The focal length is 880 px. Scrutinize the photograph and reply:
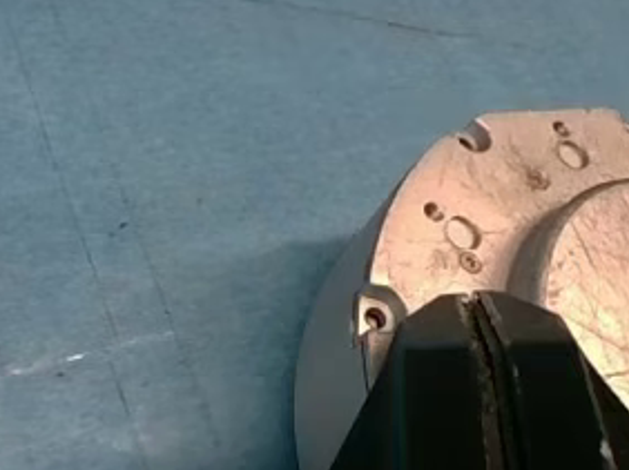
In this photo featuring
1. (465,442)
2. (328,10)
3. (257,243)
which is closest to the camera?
(465,442)

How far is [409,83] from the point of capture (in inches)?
7.26

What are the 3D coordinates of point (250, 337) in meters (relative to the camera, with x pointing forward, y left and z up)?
(0.139, 0.010, -0.016)

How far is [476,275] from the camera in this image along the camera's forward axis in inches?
4.45

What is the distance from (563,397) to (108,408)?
0.072 metres

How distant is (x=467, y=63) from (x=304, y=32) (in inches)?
1.66

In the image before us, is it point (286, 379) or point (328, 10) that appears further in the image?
point (328, 10)

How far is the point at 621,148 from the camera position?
0.135m

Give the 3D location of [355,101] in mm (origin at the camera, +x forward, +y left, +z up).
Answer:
(174, -9, 27)

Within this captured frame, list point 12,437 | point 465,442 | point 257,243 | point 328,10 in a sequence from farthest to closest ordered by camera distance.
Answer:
point 328,10 > point 257,243 > point 12,437 > point 465,442

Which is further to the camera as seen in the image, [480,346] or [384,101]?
[384,101]

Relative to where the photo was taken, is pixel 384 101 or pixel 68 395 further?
pixel 384 101

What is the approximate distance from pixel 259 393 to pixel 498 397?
0.065 m

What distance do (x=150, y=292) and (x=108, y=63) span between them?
42 millimetres

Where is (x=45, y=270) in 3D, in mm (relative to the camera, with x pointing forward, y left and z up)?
(130, 38, -5)

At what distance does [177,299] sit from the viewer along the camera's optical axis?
0.447 ft

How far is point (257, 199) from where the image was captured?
15.2cm

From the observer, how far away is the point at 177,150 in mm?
149

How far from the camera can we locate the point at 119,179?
0.463 ft

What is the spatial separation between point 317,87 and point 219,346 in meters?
0.059

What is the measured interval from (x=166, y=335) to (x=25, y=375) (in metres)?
0.020

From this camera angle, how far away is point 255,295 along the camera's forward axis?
14.3 centimetres

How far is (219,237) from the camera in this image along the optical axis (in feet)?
0.474
